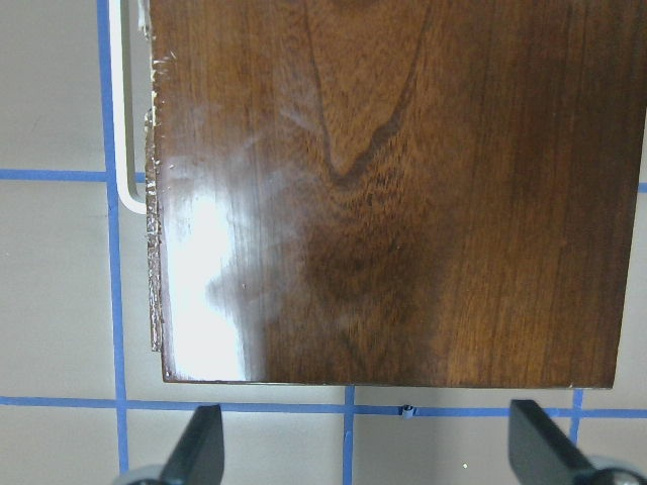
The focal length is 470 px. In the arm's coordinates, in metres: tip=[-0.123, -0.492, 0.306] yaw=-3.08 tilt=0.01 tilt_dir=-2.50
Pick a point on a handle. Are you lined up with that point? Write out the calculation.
Handle: at (124, 169)
Spot straight below the gripper: (349, 327)
Offset right in the picture ≈ -0.140 m
Offset up in the picture ≈ 0.093 m
Picture right, in the arm's axes = (cos(yaw), sin(yaw)) = (cos(-3.08), sin(-3.08)) = (-0.998, -0.062)
Picture up, in the arm's axes = (-sin(yaw), cos(yaw)) = (0.062, -0.998)
Move = offset right * picture right + offset up * picture up = -0.140 * (-0.998, -0.062) + 0.093 * (0.062, -0.998) = (0.145, -0.084) m
Goal = tip + move = (-0.123, -0.492) + (0.145, -0.084) = (0.022, -0.576) m
Length of the move = sqrt(0.145^2 + (-0.084)^2) = 0.168 m
Lined up (within 0.02 m)? 0.168 >= 0.02, so no
